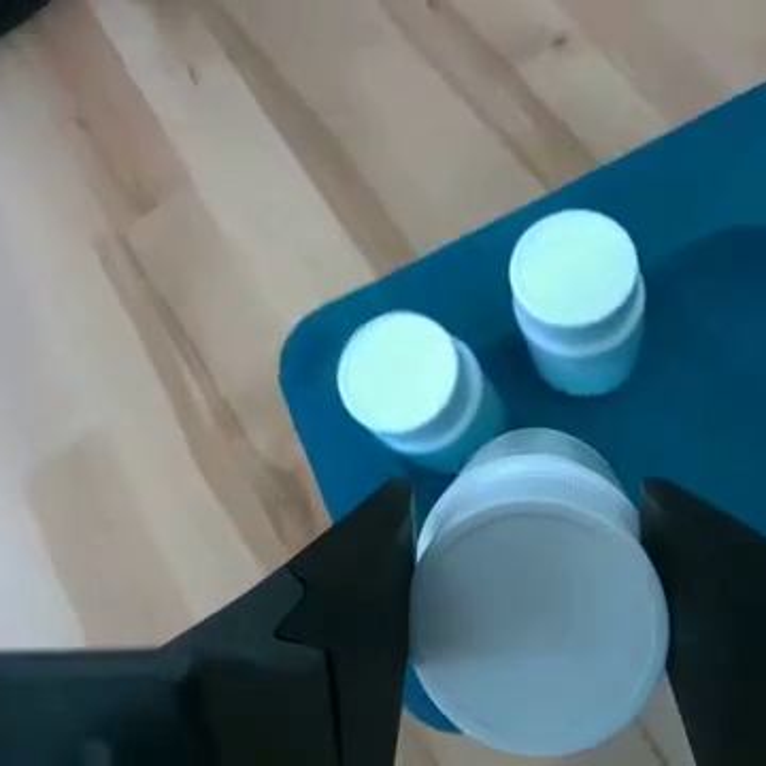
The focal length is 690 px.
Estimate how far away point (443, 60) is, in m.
0.303
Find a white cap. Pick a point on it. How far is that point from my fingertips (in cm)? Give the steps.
Where the fingertips would meet: pixel (529, 510), depth ≈ 11.0 cm
White cap: pixel (537, 592), depth ≈ 8.9 cm
Forward = object depth - fingertip depth = 8.9 - 11.0 = -2.1 cm
Right of the fingertips ≈ -0.1 cm
Down from the fingertips ≈ 0.7 cm
Distance = √(forward² + right² + down²) = √((-2.1)² + (-0.1)² + 0.7²) = 2.2 cm
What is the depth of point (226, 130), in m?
0.317
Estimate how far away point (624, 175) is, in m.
0.204
